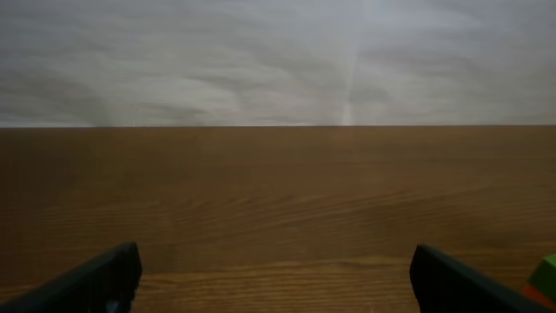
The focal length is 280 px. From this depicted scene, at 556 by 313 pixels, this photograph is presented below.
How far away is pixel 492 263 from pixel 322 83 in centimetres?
43.7

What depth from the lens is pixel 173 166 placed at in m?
0.481

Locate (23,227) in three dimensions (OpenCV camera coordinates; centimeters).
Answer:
(-30.4, 8.6, 34.1)

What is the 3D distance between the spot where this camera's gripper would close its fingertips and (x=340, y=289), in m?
0.225

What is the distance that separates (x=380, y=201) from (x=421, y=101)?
37.6cm

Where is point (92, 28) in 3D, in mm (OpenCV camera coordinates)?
(-331, -238, 515)

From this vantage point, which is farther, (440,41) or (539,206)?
(440,41)

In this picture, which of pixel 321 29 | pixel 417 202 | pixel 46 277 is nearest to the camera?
pixel 46 277

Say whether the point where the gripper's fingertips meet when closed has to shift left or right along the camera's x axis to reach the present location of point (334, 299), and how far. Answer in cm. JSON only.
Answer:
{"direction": "right", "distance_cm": 6.2}

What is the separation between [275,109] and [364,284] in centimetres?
43.1

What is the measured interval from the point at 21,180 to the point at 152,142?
0.206 meters

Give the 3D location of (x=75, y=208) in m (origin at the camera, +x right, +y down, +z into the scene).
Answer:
(-0.265, 0.068, 0.376)

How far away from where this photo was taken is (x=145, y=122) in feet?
2.014

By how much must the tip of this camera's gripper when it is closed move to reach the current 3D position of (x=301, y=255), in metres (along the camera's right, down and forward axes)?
(0.033, 0.077, 0.227)

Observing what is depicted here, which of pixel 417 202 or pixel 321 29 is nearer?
pixel 417 202

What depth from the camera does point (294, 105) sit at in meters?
0.640

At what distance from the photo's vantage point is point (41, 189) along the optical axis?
40.9 centimetres

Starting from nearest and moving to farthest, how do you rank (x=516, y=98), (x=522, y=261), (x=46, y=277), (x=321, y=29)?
(x=46, y=277), (x=522, y=261), (x=321, y=29), (x=516, y=98)

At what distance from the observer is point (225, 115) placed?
631mm

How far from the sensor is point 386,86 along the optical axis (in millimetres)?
642

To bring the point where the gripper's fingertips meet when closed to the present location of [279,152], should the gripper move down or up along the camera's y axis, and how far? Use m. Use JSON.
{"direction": "up", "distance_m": 0.045}

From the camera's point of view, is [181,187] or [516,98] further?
[516,98]

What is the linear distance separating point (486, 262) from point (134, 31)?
65.6 cm

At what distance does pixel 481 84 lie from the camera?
0.667 m

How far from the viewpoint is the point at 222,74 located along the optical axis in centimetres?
58.7

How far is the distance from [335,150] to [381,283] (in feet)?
0.990

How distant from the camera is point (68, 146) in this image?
52.5 centimetres
